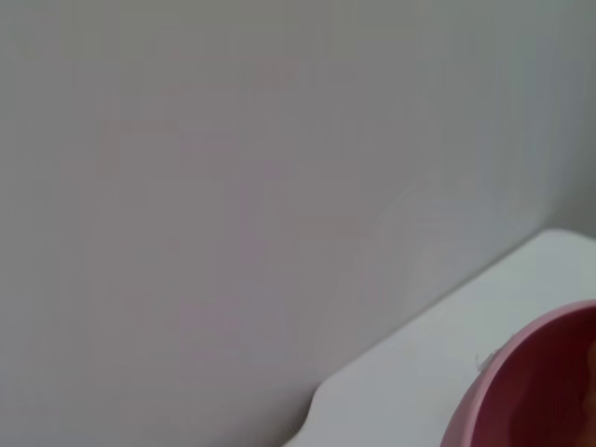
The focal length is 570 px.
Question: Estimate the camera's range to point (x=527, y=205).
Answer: 595 millimetres

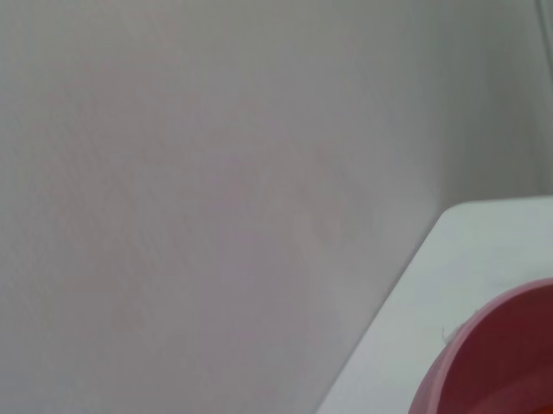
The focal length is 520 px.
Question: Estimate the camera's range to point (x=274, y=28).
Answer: 435 millimetres

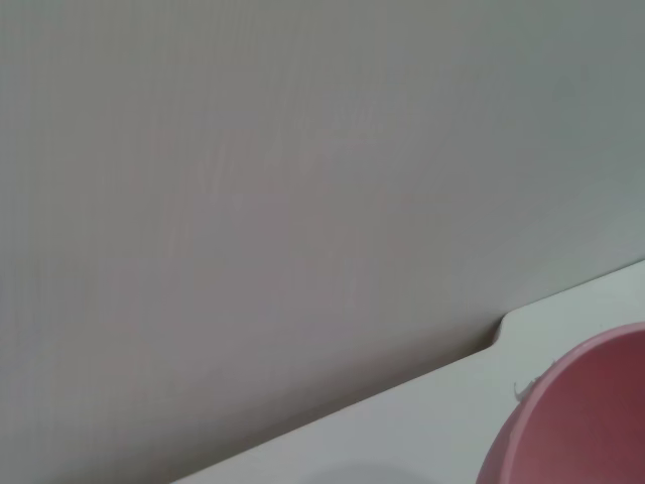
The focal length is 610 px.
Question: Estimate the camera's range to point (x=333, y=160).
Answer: 298 millimetres

